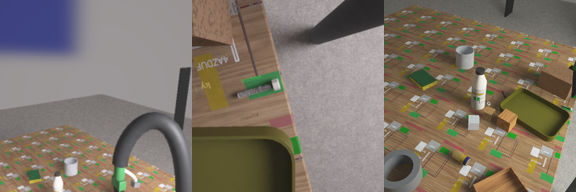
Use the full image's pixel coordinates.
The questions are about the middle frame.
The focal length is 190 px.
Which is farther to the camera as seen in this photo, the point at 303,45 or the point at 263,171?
the point at 303,45

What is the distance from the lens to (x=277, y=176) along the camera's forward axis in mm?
206

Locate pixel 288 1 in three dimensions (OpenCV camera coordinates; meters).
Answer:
(0.003, -0.460, 0.938)

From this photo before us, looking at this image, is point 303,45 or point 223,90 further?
point 303,45

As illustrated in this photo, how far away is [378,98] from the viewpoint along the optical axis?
1.056 m

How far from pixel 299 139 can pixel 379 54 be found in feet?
2.036

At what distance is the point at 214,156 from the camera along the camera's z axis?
0.652 ft

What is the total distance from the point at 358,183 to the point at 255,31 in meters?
1.227

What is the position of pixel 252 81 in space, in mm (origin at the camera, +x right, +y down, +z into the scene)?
(-34, -14, 188)

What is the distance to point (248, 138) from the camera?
0.567ft

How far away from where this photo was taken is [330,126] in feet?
3.536

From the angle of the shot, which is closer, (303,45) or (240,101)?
(240,101)

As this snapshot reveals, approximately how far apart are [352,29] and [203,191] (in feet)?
1.455

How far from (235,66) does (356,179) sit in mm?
1192

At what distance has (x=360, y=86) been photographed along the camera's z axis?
1.040m

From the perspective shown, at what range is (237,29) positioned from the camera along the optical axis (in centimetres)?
17.7

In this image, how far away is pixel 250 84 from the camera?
0.617 ft
